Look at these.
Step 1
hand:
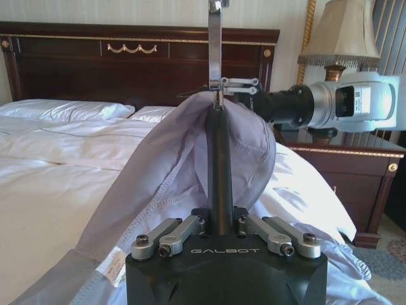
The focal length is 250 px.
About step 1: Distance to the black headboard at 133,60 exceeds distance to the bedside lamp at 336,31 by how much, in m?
0.44 m
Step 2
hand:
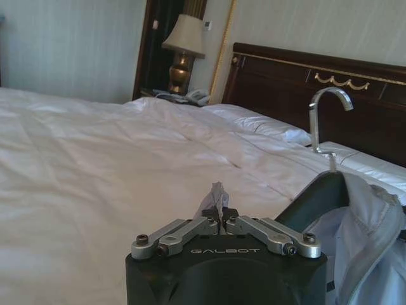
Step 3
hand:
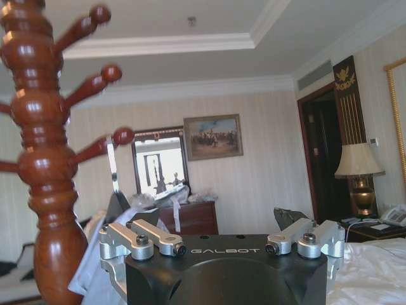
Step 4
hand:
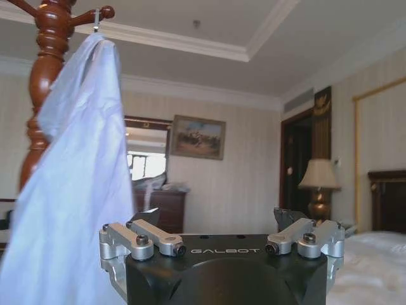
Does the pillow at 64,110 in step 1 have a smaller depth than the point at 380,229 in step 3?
Yes
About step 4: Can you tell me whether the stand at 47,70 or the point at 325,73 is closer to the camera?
The stand at 47,70
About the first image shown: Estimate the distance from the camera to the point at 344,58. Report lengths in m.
1.30 m
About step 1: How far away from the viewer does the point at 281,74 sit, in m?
1.71 m
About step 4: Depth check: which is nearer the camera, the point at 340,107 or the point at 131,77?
The point at 340,107
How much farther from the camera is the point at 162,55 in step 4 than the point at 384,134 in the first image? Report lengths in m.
1.34 m
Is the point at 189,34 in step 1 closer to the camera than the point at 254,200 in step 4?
Yes
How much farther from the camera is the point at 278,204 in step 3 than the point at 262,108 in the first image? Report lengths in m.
3.32 m
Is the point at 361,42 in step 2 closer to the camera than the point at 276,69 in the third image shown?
Yes
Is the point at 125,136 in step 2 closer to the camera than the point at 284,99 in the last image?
Yes
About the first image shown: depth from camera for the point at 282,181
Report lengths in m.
0.73 m
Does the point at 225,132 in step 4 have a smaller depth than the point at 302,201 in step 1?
No
